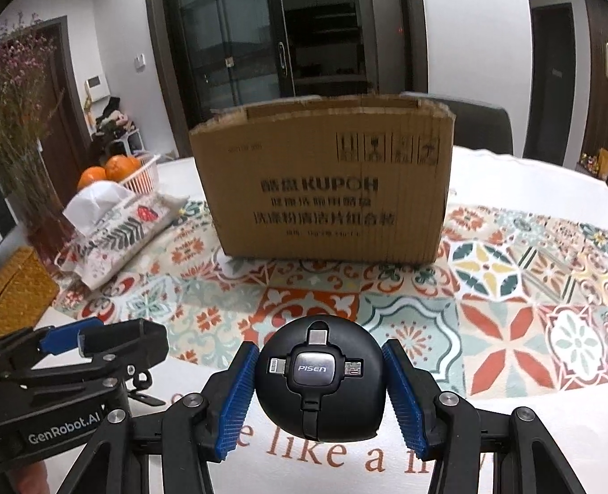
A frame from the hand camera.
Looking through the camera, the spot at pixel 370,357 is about 3.7 inches away.
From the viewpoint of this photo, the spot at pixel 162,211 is 15.7 inches away.
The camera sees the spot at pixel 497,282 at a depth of 9.0 inches.
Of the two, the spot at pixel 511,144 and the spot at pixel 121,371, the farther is the spot at pixel 511,144.
